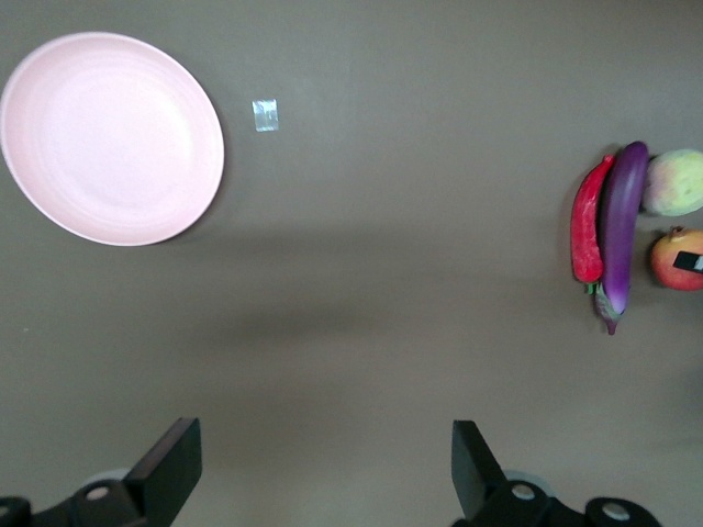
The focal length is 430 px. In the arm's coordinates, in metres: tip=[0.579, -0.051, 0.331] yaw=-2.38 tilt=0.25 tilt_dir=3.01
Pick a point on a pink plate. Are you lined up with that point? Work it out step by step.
Pink plate: pixel (111, 132)
Going straight down, the gripper lands at: (298, 242)
Gap right in the picture ≈ -0.179 m
Gap up in the picture ≈ 0.122 m
Picture right, in the arm's axes = (cos(yaw), sin(yaw)) = (cos(-2.38), sin(-2.38)) = (-0.724, -0.690)
Picture up, in the arm's axes = (-sin(yaw), cos(yaw)) = (0.690, -0.724)
Move = gap right · picture right + gap up · picture up = -0.179 · (-0.724, -0.690) + 0.122 · (0.690, -0.724) = (0.214, 0.035) m
Target = tip + move = (0.579, -0.051) + (0.214, 0.035) = (0.793, -0.016) m
Length of the move = √(0.214² + 0.035²) = 0.217 m
Lined up (within 0.02 m)? 0.217 ≥ 0.02, so no
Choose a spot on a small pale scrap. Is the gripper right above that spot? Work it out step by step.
Small pale scrap: pixel (265, 109)
Going straight down, the gripper lands at: (298, 242)
Gap right in the picture ≈ -0.027 m
Gap up in the picture ≈ 0.143 m
Picture right, in the arm's axes = (cos(yaw), sin(yaw)) = (cos(-2.38), sin(-2.38)) = (-0.724, -0.690)
Picture up, in the arm's axes = (-sin(yaw), cos(yaw)) = (0.690, -0.724)
Move = gap right · picture right + gap up · picture up = -0.027 · (-0.724, -0.690) + 0.143 · (0.690, -0.724) = (0.118, -0.085) m
Target = tip + move = (0.579, -0.051) + (0.118, -0.085) = (0.697, -0.136) m
Length of the move = √(0.118² + (-0.085)²) = 0.145 m
Lined up (within 0.02 m)? 0.145 ≥ 0.02, so no
